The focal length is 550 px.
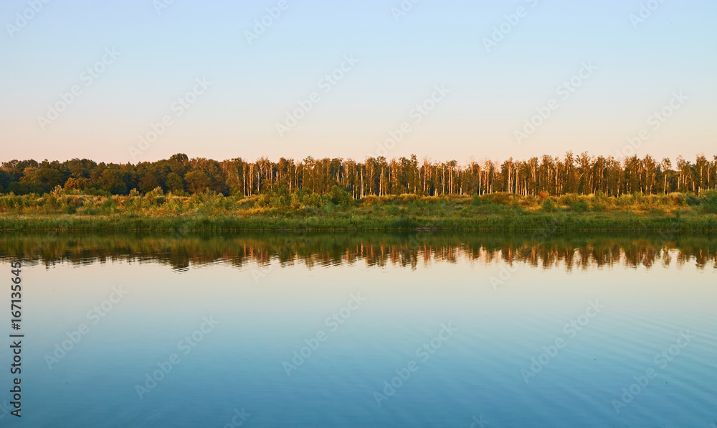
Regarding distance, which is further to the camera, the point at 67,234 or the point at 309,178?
the point at 309,178

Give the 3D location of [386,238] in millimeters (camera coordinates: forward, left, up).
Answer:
(34188, -1768, -1500)

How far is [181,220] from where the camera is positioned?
1652 inches

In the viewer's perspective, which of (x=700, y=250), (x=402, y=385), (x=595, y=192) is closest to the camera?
(x=402, y=385)

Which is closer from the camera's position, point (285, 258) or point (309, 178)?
point (285, 258)

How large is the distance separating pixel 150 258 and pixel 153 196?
121ft

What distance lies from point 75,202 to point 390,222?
109 feet

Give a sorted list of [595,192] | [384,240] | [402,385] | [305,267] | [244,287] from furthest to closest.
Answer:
1. [595,192]
2. [384,240]
3. [305,267]
4. [244,287]
5. [402,385]

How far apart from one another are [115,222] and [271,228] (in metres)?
12.0

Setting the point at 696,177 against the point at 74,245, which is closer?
the point at 74,245

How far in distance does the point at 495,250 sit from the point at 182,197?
40393 millimetres

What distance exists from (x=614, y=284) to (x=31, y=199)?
181 ft

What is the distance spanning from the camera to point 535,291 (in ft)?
50.4

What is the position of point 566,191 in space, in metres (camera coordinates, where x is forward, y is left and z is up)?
(70.25, -26.72, 2.90)

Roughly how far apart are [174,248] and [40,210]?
100.0 feet

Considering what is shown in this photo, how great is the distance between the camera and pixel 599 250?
26.0 meters

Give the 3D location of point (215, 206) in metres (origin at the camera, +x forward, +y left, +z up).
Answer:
(49.41, 12.91, 0.68)

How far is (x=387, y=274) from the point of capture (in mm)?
18516

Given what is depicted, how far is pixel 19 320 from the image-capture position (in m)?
11.6

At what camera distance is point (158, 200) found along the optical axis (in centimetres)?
5719

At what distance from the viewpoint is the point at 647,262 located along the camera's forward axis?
21.6 metres

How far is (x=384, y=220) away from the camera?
4216 centimetres

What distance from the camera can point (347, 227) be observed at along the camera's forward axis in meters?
41.4
